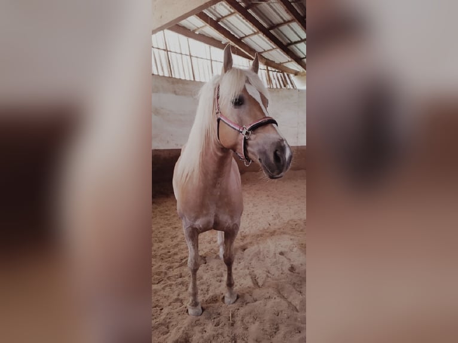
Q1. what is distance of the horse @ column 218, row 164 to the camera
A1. Approx. 1.88 meters.

